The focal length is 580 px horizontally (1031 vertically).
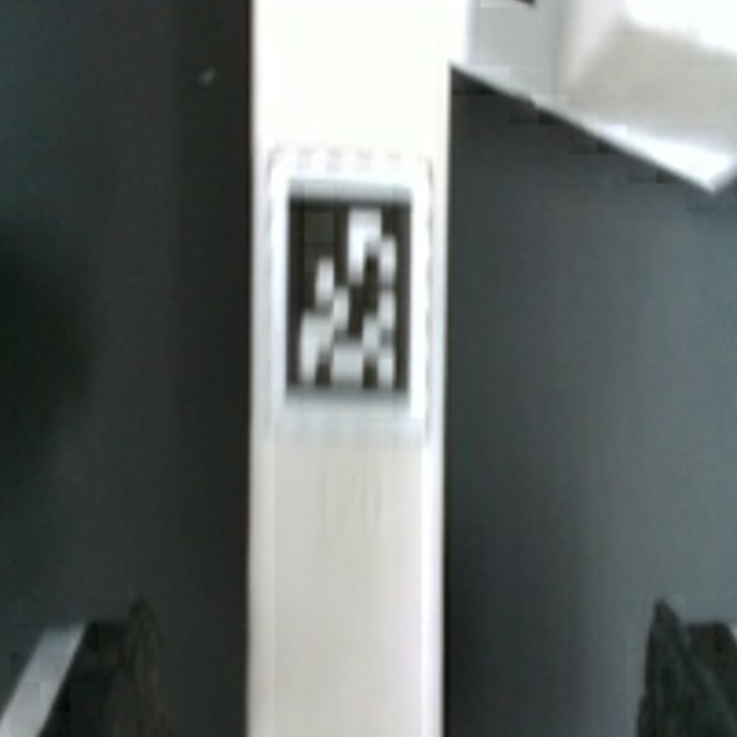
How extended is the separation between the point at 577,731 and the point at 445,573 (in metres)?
0.03

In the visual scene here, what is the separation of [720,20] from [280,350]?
7.4cm

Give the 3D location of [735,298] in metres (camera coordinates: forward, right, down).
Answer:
(0.122, 0.077, -0.008)

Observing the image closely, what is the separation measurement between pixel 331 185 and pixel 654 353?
0.07 m

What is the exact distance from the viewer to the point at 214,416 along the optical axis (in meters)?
0.12

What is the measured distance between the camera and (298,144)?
9.0 centimetres

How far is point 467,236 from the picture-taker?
12.0 cm

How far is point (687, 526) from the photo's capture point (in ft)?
0.40

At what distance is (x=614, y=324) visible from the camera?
121mm

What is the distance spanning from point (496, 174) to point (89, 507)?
9.1 centimetres

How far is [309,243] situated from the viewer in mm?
90

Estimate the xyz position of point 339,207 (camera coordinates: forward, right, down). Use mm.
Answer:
(90, -5, -14)

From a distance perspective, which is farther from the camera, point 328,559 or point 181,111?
point 181,111

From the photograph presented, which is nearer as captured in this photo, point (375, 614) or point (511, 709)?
point (375, 614)

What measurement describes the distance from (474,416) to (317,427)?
0.04 m

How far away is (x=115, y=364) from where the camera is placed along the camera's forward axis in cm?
11.8

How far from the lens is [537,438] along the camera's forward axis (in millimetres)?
121

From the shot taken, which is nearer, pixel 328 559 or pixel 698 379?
pixel 328 559

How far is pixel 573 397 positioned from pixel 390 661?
55mm

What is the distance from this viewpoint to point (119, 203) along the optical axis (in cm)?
11.7

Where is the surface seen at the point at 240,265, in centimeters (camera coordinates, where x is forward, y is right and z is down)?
(11.8, -2.6, -1.2)
